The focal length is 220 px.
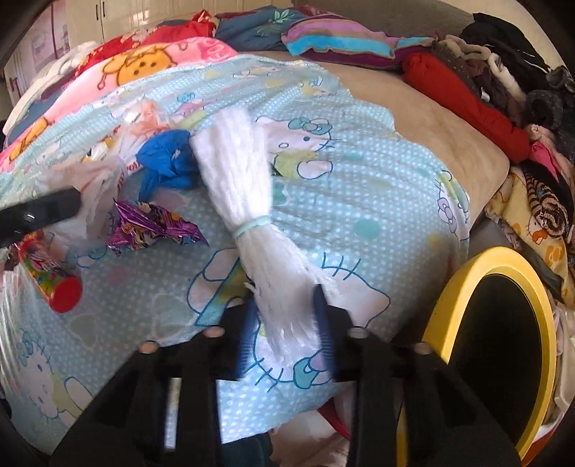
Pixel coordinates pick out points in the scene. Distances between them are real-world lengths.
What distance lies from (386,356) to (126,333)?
14.1cm

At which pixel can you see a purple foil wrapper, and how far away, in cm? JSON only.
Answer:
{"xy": [151, 222], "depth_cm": 11.2}

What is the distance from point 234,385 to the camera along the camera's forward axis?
102 mm

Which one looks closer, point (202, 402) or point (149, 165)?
point (202, 402)

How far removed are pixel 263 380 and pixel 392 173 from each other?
0.203m

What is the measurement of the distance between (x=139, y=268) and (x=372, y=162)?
218 millimetres

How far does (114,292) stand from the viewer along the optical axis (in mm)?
113

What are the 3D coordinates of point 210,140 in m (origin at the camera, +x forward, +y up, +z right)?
(0.115, 0.056, -0.044)

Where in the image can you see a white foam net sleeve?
[244,186]

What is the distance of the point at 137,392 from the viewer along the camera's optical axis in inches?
1.59

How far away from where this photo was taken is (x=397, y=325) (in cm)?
14.0

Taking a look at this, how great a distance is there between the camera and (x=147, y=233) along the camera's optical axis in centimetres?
12.7

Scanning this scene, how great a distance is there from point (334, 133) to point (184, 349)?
0.231 m

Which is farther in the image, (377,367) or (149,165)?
(149,165)

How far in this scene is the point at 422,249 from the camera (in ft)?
0.527

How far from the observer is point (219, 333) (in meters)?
0.075

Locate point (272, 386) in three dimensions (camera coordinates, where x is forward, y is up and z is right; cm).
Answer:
(10.8, -8.9, -0.8)

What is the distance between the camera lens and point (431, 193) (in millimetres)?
190

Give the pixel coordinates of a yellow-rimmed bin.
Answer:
[503, 330]

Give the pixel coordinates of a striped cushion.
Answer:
(341, 39)

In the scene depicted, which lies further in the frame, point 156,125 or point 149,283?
point 156,125
